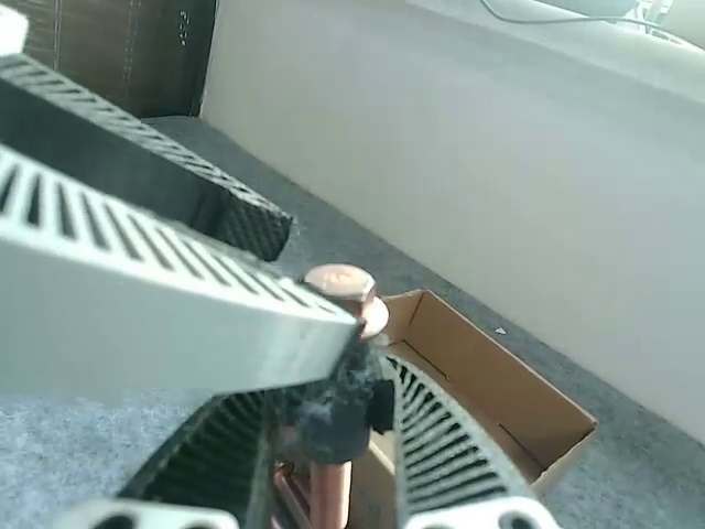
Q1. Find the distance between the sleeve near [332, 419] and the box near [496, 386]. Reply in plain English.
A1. A string stretched from the sleeve near [332, 419] to the box near [496, 386] would measure 11.0 inches.

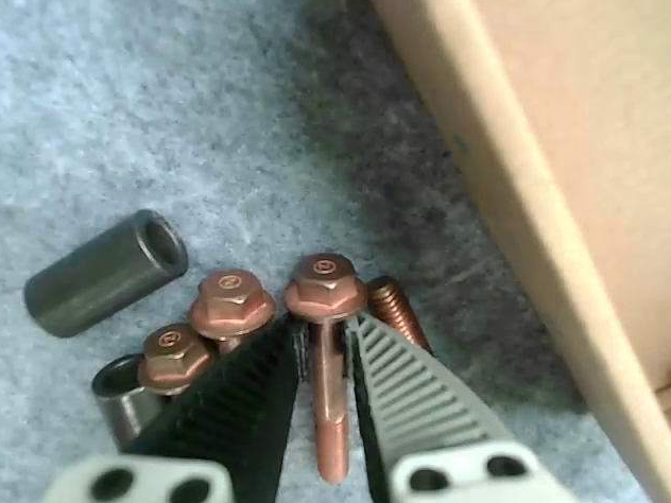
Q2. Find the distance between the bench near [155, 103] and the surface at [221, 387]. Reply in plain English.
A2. A string stretched from the bench near [155, 103] to the surface at [221, 387] would measure 2.5 inches.

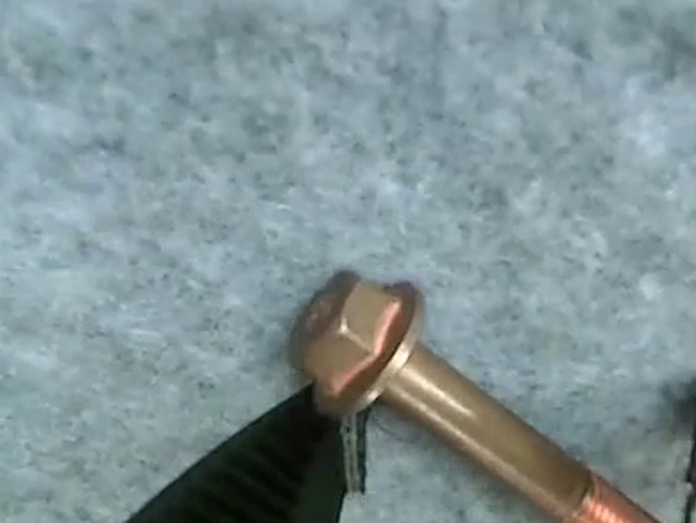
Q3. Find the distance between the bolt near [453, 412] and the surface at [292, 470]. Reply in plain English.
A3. A string stretched from the bolt near [453, 412] to the surface at [292, 470] would measure 1.0 inches.

